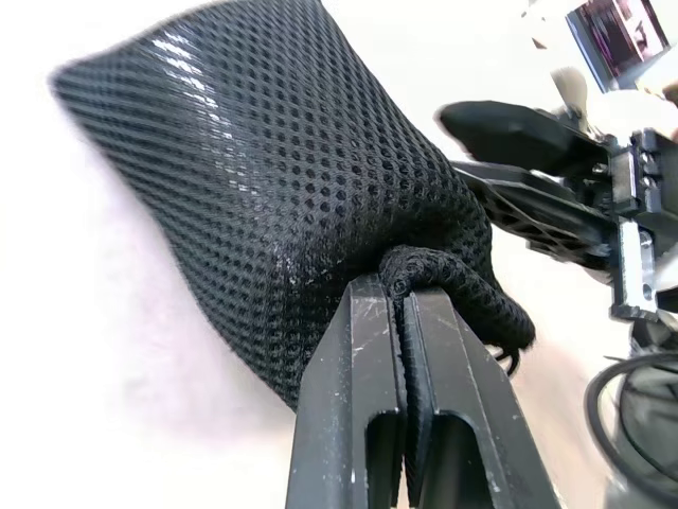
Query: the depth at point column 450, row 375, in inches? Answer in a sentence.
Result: Seen from the camera, point column 450, row 375 lies at a depth of 2.4 inches.
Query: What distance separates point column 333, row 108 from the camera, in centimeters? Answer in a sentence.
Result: The range from the camera to point column 333, row 108 is 11.7 centimeters.
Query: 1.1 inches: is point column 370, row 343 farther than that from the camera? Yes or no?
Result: Yes
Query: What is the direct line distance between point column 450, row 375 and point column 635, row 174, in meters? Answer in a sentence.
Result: The distance from point column 450, row 375 to point column 635, row 174 is 0.148 meters.
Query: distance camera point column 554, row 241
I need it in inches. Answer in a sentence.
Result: Point column 554, row 241 sits 6.8 inches from the camera.
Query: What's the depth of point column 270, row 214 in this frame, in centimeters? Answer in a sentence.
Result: The distance between the lens and point column 270, row 214 is 10.5 centimeters.
